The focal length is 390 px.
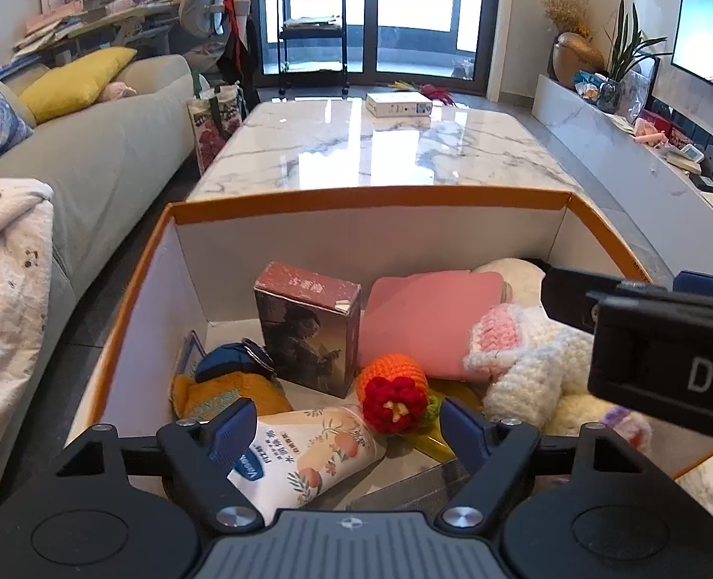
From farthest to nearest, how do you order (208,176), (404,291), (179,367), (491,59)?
1. (491,59)
2. (208,176)
3. (404,291)
4. (179,367)

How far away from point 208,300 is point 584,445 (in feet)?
0.84

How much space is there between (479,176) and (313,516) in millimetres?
518

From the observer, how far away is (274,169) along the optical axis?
19.57 inches

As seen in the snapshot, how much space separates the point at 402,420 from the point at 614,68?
199.5cm

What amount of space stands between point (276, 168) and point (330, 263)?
29.2 cm

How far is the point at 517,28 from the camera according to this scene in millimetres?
1892

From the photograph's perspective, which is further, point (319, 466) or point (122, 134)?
point (122, 134)

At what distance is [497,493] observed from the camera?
2.51 inches

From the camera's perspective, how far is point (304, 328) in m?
0.21

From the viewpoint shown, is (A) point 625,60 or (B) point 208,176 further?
(A) point 625,60

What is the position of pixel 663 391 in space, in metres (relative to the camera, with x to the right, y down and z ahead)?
(0.061, 0.019, 0.057)

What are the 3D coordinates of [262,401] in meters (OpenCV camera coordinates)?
(-0.049, 0.058, 0.190)

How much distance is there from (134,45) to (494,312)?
1.80 metres

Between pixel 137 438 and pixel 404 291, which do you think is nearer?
pixel 137 438

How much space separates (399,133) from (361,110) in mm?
147

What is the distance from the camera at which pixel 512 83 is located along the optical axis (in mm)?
2175

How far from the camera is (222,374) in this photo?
0.20m

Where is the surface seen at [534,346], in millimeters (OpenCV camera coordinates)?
(70, 21, 139)

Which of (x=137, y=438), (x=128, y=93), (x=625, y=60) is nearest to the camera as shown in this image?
(x=137, y=438)

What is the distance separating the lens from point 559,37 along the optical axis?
158.9 centimetres

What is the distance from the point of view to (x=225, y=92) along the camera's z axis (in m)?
1.18

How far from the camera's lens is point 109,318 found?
79.4 centimetres
